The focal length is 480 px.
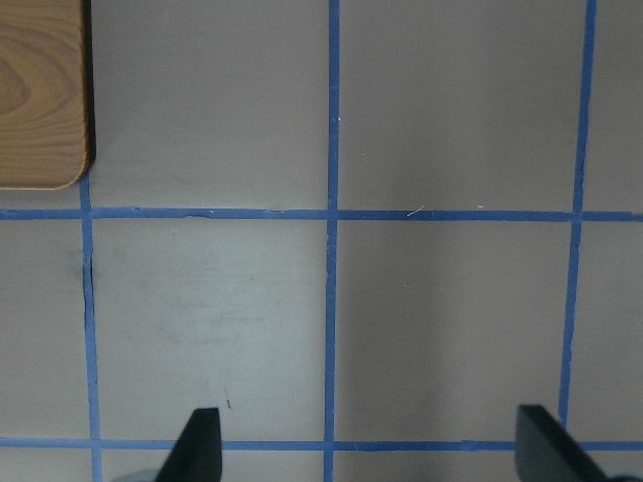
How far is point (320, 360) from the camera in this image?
0.492 metres

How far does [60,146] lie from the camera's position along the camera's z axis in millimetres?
469

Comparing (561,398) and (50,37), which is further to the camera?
(561,398)

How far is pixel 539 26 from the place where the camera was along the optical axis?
455 millimetres

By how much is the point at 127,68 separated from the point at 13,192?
0.543 ft

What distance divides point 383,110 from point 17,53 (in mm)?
352

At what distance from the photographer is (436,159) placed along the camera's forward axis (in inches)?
18.47

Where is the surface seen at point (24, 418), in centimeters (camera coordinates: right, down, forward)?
(-30.6, 18.3, 50.1)

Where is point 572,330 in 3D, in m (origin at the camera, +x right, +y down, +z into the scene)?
(0.254, 0.091, 0.485)

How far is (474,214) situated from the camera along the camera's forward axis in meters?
0.474

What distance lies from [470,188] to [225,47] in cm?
27.1

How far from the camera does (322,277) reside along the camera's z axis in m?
0.483

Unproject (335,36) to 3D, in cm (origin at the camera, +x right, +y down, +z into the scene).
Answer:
(1.3, -19.4, 45.8)

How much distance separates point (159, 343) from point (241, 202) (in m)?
0.165

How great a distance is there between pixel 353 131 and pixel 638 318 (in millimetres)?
343

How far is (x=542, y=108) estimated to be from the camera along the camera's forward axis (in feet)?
1.518

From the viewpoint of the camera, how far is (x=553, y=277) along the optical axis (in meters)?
0.480

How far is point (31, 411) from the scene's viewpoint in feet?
1.642

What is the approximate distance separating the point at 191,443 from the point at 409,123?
15.68 inches
